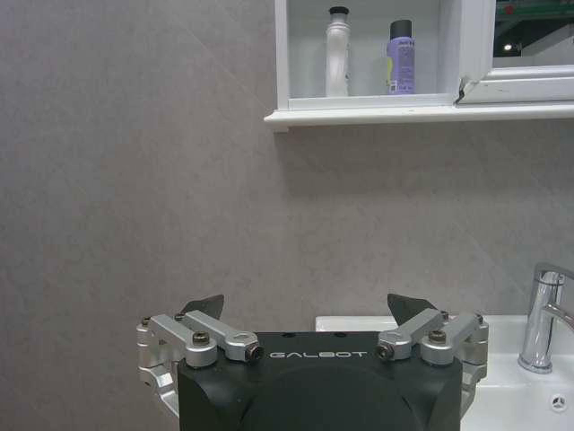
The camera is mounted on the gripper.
> Pixel (550,239) and pixel (480,62): which one is nearer to the camera?
pixel (480,62)
> How far from the camera would you say pixel (548,78) is, in cm? Digits only.
51.6
> Now determine: pixel (391,203) or pixel (495,80), which is farther from the camera?
pixel (391,203)
> If I'm looking through this camera, how far away is pixel (8,105), in cm? Digits only.
69.4
> What's the distance to pixel (91,223) from the camera position, in cm? Digits only.
72.0
> How far apart, point to point, are pixel (91,223) and pixel (391,203), in cm? Digits only.
60.2
